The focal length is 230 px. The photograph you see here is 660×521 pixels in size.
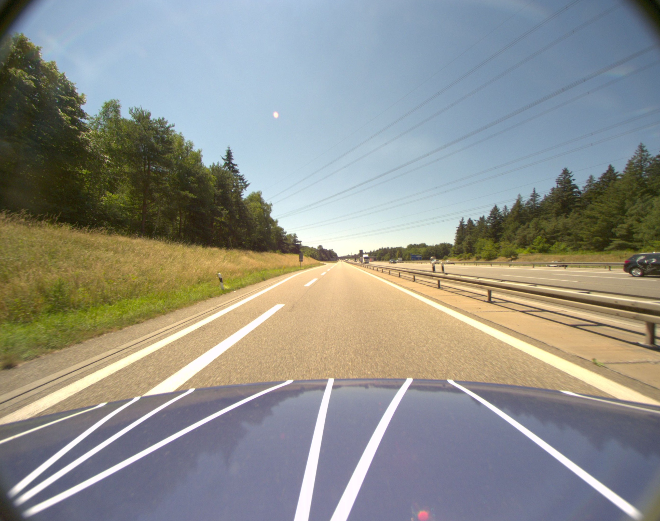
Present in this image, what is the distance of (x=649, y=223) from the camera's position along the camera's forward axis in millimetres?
52123

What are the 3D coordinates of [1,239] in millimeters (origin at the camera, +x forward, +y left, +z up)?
(7447, 10591, 756)

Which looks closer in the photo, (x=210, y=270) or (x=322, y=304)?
(x=322, y=304)

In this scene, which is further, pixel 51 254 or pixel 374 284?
pixel 374 284

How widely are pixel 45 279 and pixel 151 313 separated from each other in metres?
2.96

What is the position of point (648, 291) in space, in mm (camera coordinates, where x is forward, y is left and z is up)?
(9480, -12958, -1171)

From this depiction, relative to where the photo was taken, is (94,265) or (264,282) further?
(264,282)

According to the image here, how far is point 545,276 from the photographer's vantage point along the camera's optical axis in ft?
55.0

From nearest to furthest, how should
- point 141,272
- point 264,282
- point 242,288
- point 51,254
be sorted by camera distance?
point 51,254 → point 141,272 → point 242,288 → point 264,282

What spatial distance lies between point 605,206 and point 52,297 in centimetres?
10440

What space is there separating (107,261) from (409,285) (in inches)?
581

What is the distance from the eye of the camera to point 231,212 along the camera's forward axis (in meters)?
36.8

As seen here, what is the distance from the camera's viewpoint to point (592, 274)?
57.8ft

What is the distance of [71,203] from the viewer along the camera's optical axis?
17038mm

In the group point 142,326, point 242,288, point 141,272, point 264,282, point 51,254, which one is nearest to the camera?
point 142,326

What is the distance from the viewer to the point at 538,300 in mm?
5385

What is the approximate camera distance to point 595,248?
2607 inches

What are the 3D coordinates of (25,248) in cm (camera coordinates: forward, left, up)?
(784, 1033, 50)

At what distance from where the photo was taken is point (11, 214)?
15.5 meters

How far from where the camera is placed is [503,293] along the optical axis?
6.48 m

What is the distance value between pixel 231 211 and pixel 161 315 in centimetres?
3139

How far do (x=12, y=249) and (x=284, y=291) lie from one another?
9539 millimetres

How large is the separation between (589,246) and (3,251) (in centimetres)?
10578
